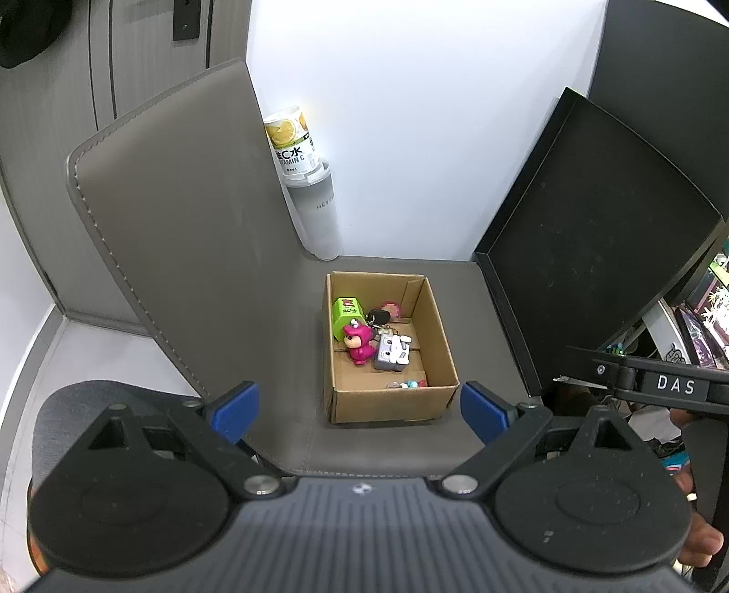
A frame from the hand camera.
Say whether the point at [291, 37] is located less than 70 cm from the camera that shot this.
Yes.
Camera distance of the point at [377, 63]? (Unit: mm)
Roughly 428 mm.
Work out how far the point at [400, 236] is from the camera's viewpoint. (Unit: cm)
Roughly 66.7 cm.
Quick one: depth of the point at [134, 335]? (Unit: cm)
Roughly 75.3 cm.
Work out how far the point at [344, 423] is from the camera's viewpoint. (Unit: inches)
Roughly 16.2 in.
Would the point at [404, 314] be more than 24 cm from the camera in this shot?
Yes.
